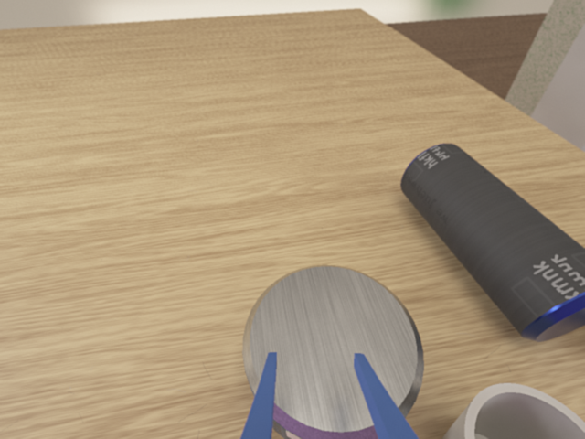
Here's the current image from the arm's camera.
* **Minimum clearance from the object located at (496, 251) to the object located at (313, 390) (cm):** 5.6
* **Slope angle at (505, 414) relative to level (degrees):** 84
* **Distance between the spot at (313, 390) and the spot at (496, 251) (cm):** 12.4
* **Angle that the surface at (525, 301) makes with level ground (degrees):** 73
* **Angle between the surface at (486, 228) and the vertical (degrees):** 43
